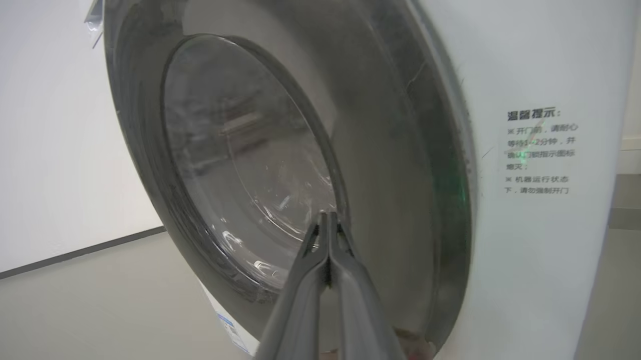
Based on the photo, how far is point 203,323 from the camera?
818mm

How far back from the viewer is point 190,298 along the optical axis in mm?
960

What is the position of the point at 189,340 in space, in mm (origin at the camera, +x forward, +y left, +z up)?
(772, 414, -450)

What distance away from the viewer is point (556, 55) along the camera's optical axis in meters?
0.117

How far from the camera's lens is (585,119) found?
11.8 cm

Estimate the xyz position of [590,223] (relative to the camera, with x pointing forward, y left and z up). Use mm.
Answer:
(126, -148, -12)

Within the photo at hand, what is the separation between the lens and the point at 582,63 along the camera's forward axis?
11.5 centimetres

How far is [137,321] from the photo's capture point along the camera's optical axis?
916 mm

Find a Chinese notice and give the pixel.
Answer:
(538,149)

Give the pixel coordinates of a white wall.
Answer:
(44, 149)

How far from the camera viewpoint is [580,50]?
0.114 meters

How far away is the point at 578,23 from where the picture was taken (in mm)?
110
